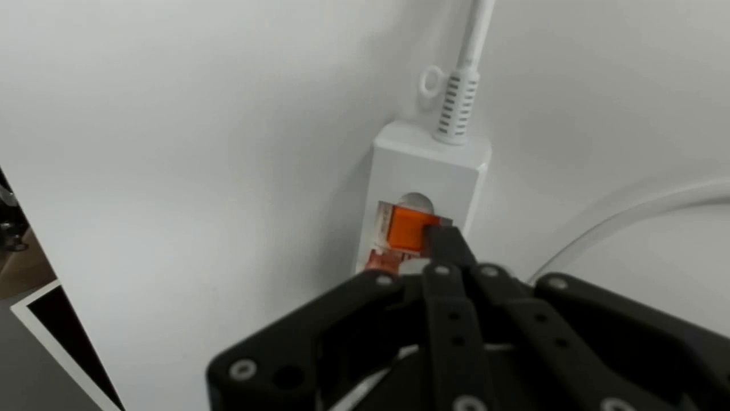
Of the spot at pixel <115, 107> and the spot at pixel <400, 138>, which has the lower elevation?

It's the spot at pixel <115, 107>.

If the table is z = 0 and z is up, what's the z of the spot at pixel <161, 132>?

It's 0.0 cm up.

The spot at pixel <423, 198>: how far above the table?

It's 2.8 cm up.

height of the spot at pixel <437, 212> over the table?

Its height is 2.9 cm.

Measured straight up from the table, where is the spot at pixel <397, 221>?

Its height is 3.6 cm.

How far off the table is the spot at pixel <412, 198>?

It's 2.9 cm up.

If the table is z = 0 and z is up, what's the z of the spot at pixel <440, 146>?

It's 2.2 cm up.

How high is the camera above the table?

The camera is at 20.4 cm.

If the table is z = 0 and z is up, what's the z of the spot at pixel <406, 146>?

It's 2.7 cm up.

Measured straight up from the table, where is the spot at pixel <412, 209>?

It's 3.0 cm up.

